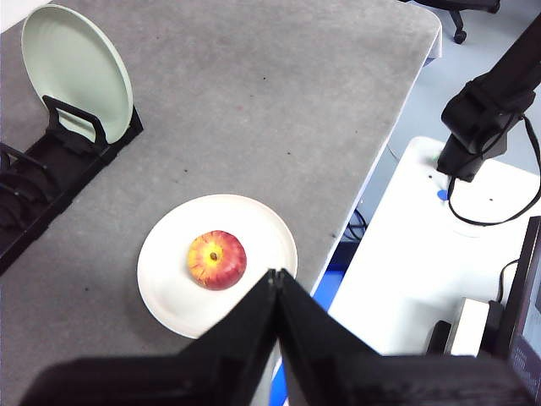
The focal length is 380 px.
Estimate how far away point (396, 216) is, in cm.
55.3
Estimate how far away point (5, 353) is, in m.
0.445
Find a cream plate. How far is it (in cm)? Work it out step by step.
Position in the image: (187, 308)
Edges: (143, 300), (277, 215)
Apparent span = √((277 - 143)² + (300 - 215)²) = 159 px
True span ≈ 20.0 cm
Depth = focal length × true span / apparent span = 380 × 20.0 / 159 = 47.8 cm
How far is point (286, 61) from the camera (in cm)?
73.2
